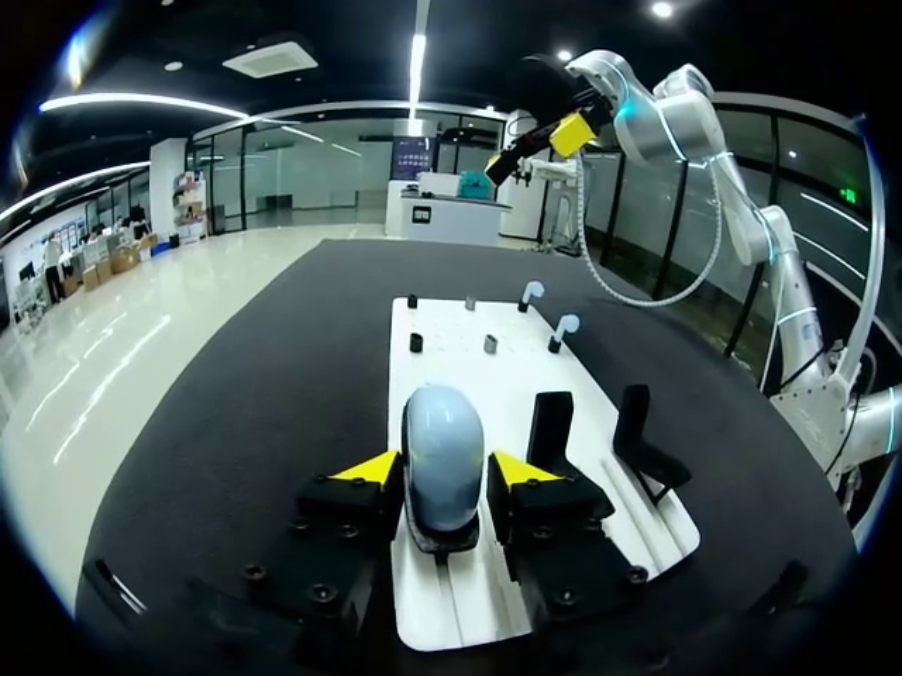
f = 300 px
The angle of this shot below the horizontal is 29 deg.
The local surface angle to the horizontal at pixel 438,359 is 0 deg.
